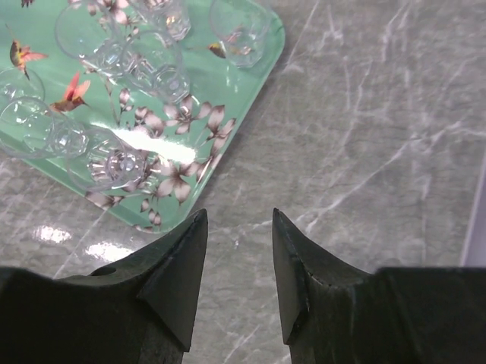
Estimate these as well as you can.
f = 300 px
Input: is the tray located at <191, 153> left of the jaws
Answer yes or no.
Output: yes
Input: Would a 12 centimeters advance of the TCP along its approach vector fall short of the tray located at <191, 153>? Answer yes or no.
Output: yes
